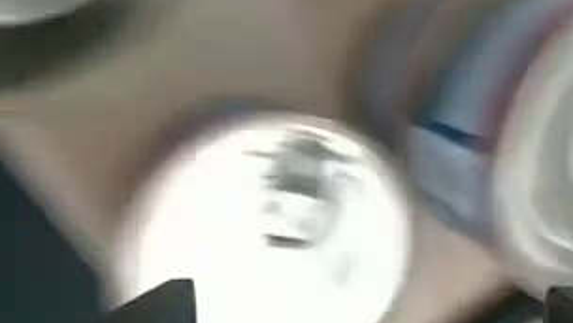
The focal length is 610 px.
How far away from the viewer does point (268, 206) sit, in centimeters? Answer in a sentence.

From the viewpoint of this photo, point (268, 206) is 16.4 centimeters away.

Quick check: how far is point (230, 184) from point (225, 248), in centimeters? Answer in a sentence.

Taking depth into account, point (230, 184) and point (225, 248) are 1.8 centimeters apart.

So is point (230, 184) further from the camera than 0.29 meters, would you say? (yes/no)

No.

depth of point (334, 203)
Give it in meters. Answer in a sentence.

Point (334, 203) appears at a camera distance of 0.171 meters.

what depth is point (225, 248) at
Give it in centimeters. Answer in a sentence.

From the lens, point (225, 248) is about 16.3 centimeters away.

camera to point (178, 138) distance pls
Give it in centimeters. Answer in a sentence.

From the viewpoint of this photo, point (178, 138) is 19.1 centimeters away.

